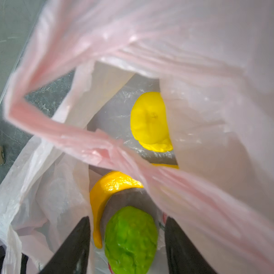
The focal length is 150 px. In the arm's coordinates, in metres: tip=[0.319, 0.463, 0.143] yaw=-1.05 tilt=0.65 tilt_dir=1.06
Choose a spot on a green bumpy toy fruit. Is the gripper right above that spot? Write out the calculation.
Green bumpy toy fruit: pixel (131, 239)
Where the gripper would land: (160, 183)
Offset right in the picture ~ -0.026 m
Offset up in the picture ~ -0.052 m
Picture right, in the arm's axes = (cos(yaw), sin(yaw)) = (cos(-1.05), sin(-1.05)) = (0.498, -0.867)
Picture up, in the arm's axes = (-sin(yaw), cos(yaw)) = (0.867, 0.498)
Move = offset right * picture right + offset up * picture up = -0.026 * (0.498, -0.867) + (-0.052) * (0.867, 0.498) = (-0.058, -0.003) m
Goal = tip + move = (0.319, 0.463) + (-0.058, -0.003) = (0.261, 0.460) m
Length of the move = sqrt((-0.058)**2 + (-0.003)**2) = 0.058 m
Lined up (within 0.02 m)? 0.058 >= 0.02, so no
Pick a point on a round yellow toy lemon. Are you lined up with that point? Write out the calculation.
Round yellow toy lemon: pixel (149, 121)
Where the gripper would land: (160, 183)
Offset right in the picture ~ -0.004 m
Offset up in the picture ~ 0.074 m
Picture right, in the arm's axes = (cos(yaw), sin(yaw)) = (cos(-1.05), sin(-1.05)) = (0.498, -0.867)
Picture up, in the arm's axes = (-sin(yaw), cos(yaw)) = (0.867, 0.498)
Move = offset right * picture right + offset up * picture up = -0.004 * (0.498, -0.867) + 0.074 * (0.867, 0.498) = (0.062, 0.040) m
Goal = tip + move = (0.319, 0.463) + (0.062, 0.040) = (0.381, 0.503) m
Length of the move = sqrt(0.062**2 + 0.040**2) = 0.074 m
Lined up (within 0.02 m)? 0.074 >= 0.02, so no
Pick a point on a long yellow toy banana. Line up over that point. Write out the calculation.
Long yellow toy banana: pixel (105, 190)
Where the gripper would land: (160, 183)
Offset right in the picture ~ -0.069 m
Offset up in the picture ~ -0.008 m
Picture right, in the arm's axes = (cos(yaw), sin(yaw)) = (cos(-1.05), sin(-1.05)) = (0.498, -0.867)
Picture up, in the arm's axes = (-sin(yaw), cos(yaw)) = (0.867, 0.498)
Move = offset right * picture right + offset up * picture up = -0.069 * (0.498, -0.867) + (-0.008) * (0.867, 0.498) = (-0.041, 0.056) m
Goal = tip + move = (0.319, 0.463) + (-0.041, 0.056) = (0.278, 0.519) m
Length of the move = sqrt((-0.041)**2 + 0.056**2) = 0.069 m
Lined up to begin with (within 0.02 m)? 0.069 >= 0.02, so no
